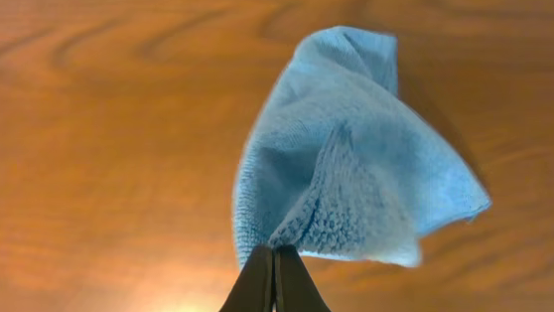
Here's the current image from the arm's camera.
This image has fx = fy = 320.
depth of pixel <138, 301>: 30.8 cm
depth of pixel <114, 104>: 34.0 cm
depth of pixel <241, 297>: 6.4 cm
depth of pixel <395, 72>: 31.2 cm
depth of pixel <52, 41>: 36.0 cm
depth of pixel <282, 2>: 33.8 cm
